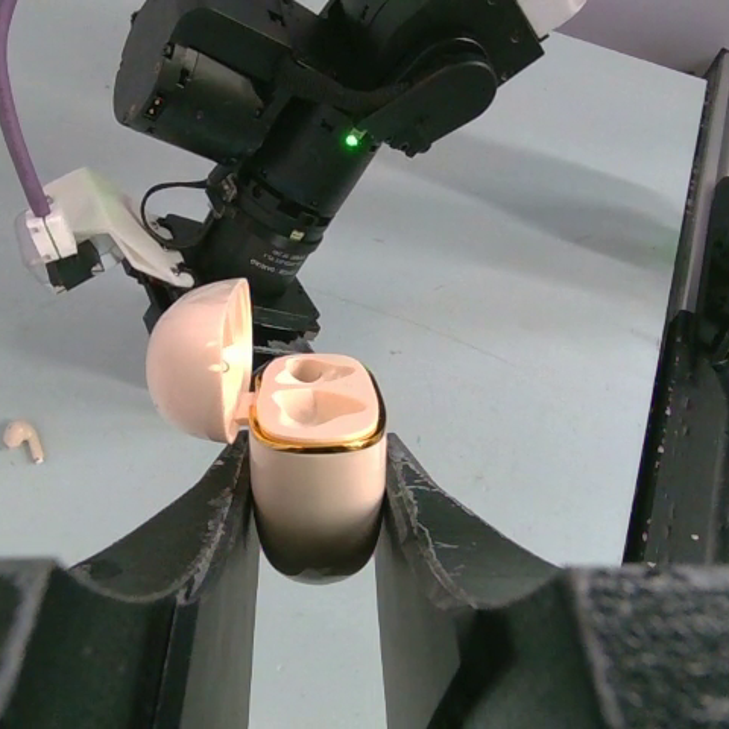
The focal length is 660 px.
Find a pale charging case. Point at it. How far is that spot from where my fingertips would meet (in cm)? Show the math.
Where the fingertips would meet: at (324, 449), depth ~ 14.9 cm
Pale charging case: at (310, 410), depth ~ 10.7 cm
Forward = object depth - fingertip depth = 10.7 - 14.9 = -4.2 cm
Right of the fingertips ~ -0.2 cm
Down from the fingertips ~ -1.2 cm
Total distance = sqrt(forward**2 + right**2 + down**2) = sqrt((-4.2)**2 + (-0.2)**2 + (-1.2)**2) = 4.4 cm
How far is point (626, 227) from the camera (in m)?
0.559
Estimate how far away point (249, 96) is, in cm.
27.4
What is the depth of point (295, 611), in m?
0.377
